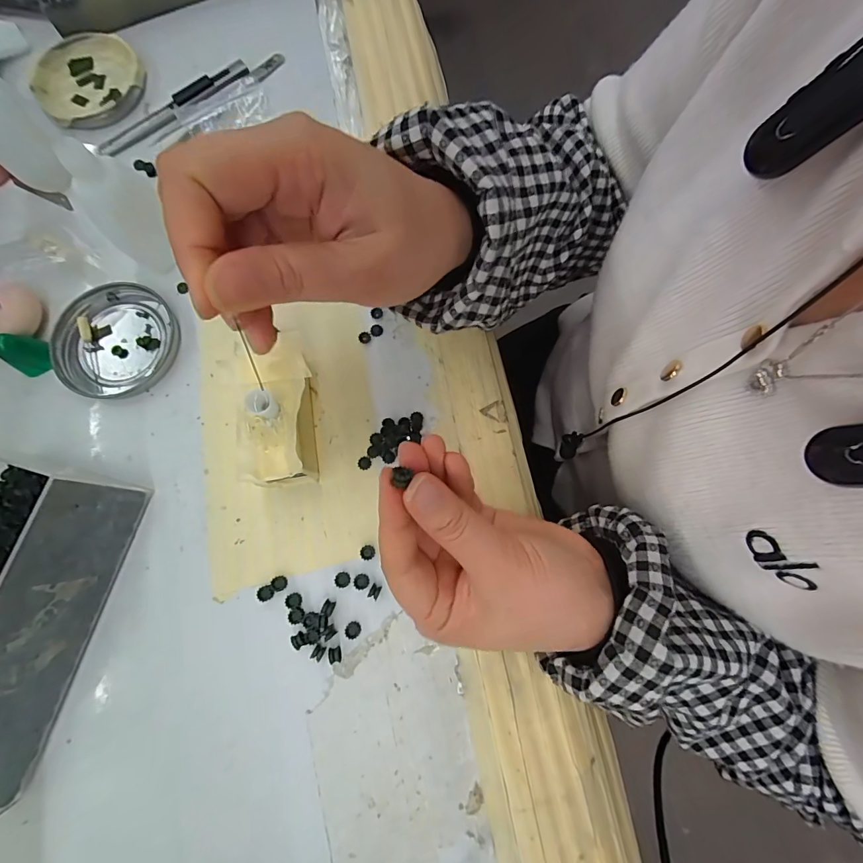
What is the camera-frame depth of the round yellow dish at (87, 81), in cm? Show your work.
Opposite edges: (29, 81), (145, 80)
Real size parallel to the image plane ≈ 9.0 cm
Apparent size = sqrt((145 - 29)^2 + (81 - 80)^2) = 116 px
Focal length ≈ 410 px
Depth = focal length * real size / apparent size = 410 * 9.0 / 116 = 31.8 cm
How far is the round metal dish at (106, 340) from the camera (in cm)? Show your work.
Opposite edges: (49, 339), (181, 339)
Real size parallel to the image plane ≈ 8.8 cm
Apparent size = 181 - 49 = 132 px
Depth = focal length * real size / apparent size = 410 * 8.8 / 132 = 27.3 cm
